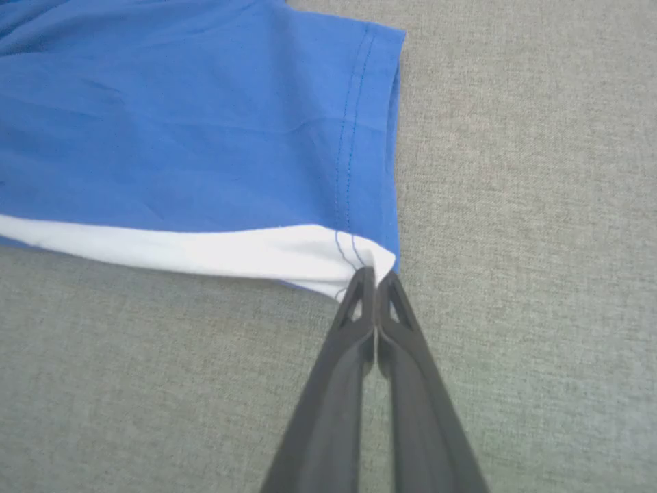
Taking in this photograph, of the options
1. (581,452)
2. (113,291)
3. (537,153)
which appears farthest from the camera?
(113,291)

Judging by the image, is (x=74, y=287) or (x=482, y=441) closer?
(x=482, y=441)

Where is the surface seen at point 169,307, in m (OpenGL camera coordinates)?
(-0.069, -0.027, -0.156)

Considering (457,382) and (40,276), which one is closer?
(457,382)

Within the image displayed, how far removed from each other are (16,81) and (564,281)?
308 mm

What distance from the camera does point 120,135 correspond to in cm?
18.4

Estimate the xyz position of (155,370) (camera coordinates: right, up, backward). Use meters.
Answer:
(-0.072, -0.052, -0.148)

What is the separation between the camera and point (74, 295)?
6.61 inches

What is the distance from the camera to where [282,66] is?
176 millimetres

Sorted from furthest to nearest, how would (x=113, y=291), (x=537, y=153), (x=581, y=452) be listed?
(x=113, y=291)
(x=537, y=153)
(x=581, y=452)

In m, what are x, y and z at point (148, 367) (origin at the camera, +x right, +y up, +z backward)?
(-0.075, -0.051, -0.150)

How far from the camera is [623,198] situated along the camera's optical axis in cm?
12.9

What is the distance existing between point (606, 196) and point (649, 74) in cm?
8.0

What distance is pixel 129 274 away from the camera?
6.51 inches

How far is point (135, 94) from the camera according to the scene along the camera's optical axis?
0.633 feet

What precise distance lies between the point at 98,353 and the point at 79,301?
0.092 feet

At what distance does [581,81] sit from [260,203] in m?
0.168

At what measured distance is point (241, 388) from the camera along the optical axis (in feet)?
0.454

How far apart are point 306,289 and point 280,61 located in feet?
0.394

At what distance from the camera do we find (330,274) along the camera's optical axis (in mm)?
128

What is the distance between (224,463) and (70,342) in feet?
0.299

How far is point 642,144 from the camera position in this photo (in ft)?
0.447
